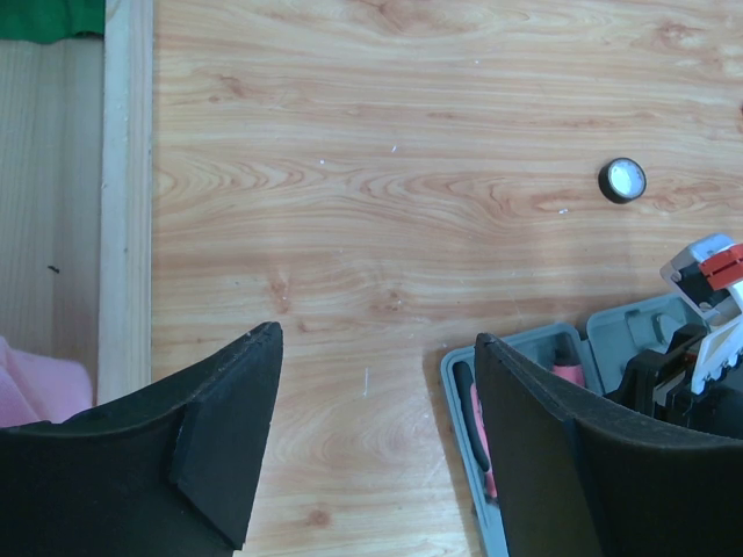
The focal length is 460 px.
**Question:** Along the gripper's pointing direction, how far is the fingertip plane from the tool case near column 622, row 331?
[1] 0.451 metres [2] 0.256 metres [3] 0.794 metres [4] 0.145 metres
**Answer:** 4

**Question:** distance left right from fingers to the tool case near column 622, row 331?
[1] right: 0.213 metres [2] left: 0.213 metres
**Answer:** 1

